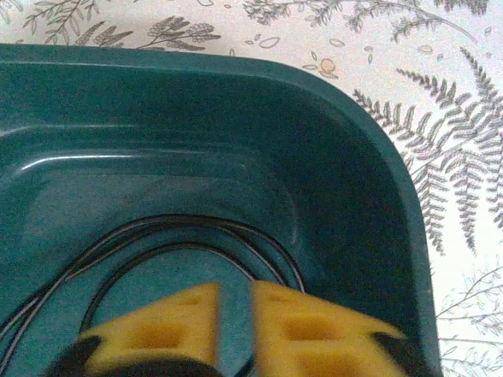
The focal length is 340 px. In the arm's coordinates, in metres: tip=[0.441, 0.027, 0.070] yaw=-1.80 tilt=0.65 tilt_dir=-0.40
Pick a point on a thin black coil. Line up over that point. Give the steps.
Thin black coil: pixel (204, 220)
Spot straight below the gripper: (219, 279)
Error right in the image ≈ -0.007 m
Error up in the image ≈ 0.025 m
Image right, in the arm's axes = (cos(yaw), sin(yaw)) = (cos(-1.80), sin(-1.80)) = (-0.227, -0.974)
Image up, in the arm's axes = (-sin(yaw), cos(yaw)) = (0.974, -0.227)
Move = error right × image right + error up × image up = -0.007 × (-0.227, -0.974) + 0.025 × (0.974, -0.227) = (0.026, 0.001) m
New position = tip + move = (0.441, 0.027) + (0.026, 0.001) = (0.467, 0.028) m
Distance to move = √(0.026² + 0.001²) = 0.026 m
Already lined up (within 0.02 m)? 0.026 ≥ 0.02, so no
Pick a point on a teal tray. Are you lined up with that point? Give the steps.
Teal tray: pixel (383, 181)
Spot straight below the gripper: (219, 279)
Error right in the image ≈ 0.042 m
Error up in the image ≈ 0.032 m
Image right, in the arm's axes = (cos(yaw), sin(yaw)) = (cos(-1.80), sin(-1.80)) = (-0.227, -0.974)
Image up, in the arm's axes = (-sin(yaw), cos(yaw)) = (0.974, -0.227)
Move = error right × image right + error up × image up = 0.042 × (-0.227, -0.974) + 0.032 × (0.974, -0.227) = (0.022, -0.048) m
New position = tip + move = (0.441, 0.027) + (0.022, -0.048) = (0.463, -0.021) m
Distance to move = √(0.022² + (-0.048)²) = 0.053 m
Lined up (within 0.02 m)? 0.053 ≥ 0.02, so no
